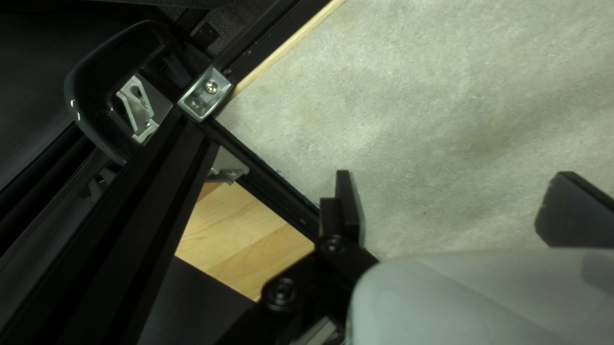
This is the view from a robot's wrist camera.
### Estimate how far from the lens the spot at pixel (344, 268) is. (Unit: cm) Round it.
~10 cm

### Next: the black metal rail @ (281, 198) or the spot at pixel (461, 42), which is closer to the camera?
the spot at pixel (461, 42)

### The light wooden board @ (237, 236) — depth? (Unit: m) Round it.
~0.33 m

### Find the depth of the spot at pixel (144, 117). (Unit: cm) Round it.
~21 cm

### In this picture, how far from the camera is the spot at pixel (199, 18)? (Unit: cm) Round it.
~104 cm

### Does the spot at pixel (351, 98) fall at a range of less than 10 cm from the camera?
no

